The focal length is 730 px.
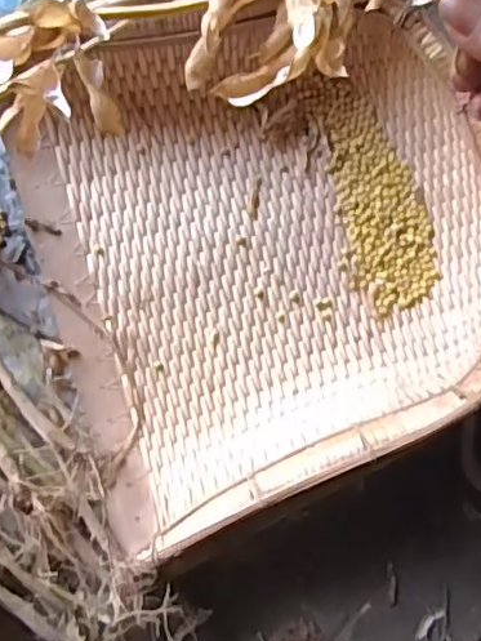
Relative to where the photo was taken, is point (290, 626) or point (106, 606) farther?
point (290, 626)

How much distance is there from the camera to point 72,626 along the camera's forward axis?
24.44 inches

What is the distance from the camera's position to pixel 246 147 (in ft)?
2.32

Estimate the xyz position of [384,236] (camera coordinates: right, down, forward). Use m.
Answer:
(0.145, -0.084, 0.717)

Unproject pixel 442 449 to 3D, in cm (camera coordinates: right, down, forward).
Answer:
(20.1, 12.7, 71.9)

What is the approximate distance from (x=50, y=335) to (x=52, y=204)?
0.407ft

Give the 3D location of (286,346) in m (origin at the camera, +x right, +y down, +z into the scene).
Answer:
(0.046, 0.024, 0.705)

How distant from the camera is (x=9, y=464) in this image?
592 mm

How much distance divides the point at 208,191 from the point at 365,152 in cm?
16.4

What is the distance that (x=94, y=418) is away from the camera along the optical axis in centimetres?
68.3

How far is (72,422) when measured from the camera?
640 millimetres

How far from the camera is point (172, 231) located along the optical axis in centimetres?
69.5

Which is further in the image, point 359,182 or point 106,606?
point 359,182

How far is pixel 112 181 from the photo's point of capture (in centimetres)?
69.5

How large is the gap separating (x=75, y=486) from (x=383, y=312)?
33.1 centimetres

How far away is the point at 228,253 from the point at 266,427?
0.17m

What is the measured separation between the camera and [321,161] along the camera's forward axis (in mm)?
718

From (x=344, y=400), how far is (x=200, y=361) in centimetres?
14.1

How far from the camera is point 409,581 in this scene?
718mm

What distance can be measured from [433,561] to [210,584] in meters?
0.22

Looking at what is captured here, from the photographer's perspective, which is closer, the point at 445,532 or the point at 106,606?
the point at 106,606
